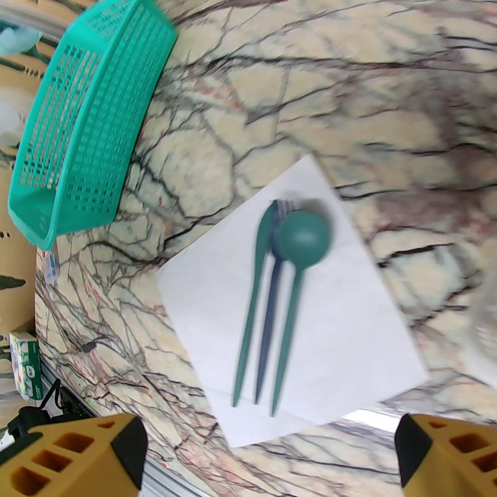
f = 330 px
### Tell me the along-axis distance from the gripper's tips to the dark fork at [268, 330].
147 millimeters.

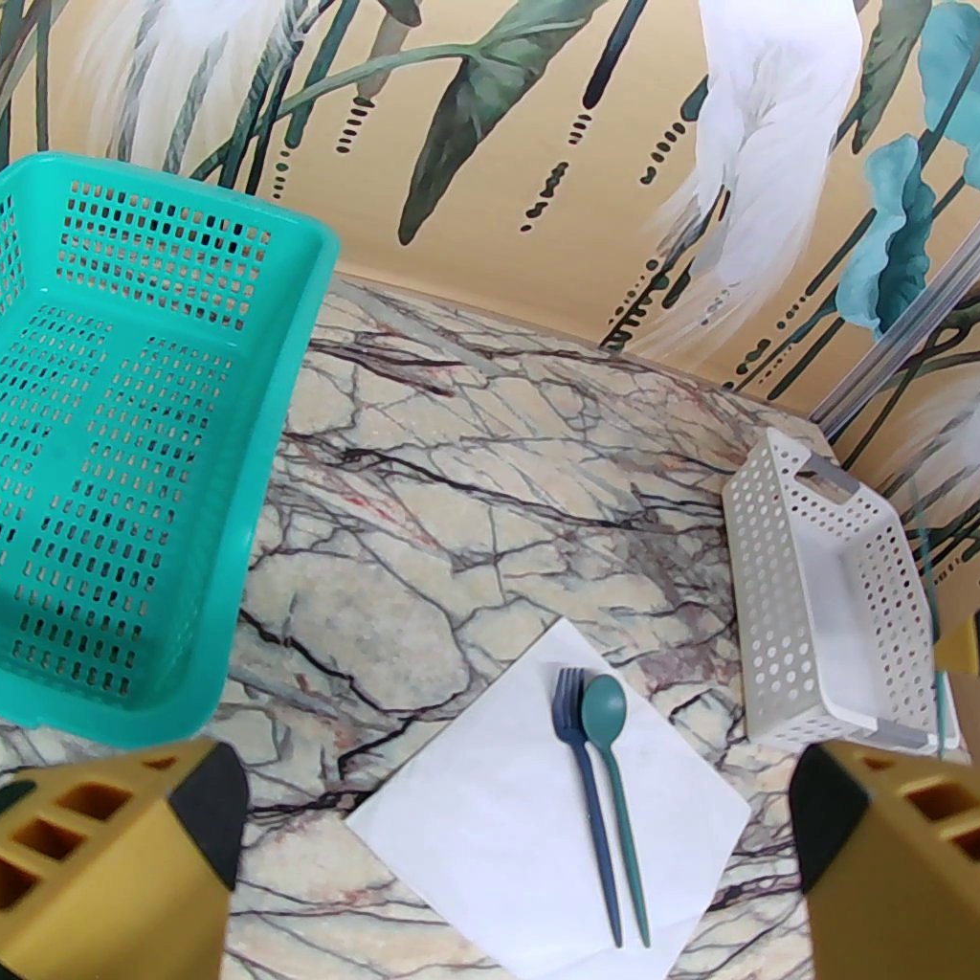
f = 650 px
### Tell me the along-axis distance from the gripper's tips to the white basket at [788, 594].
282 millimeters.

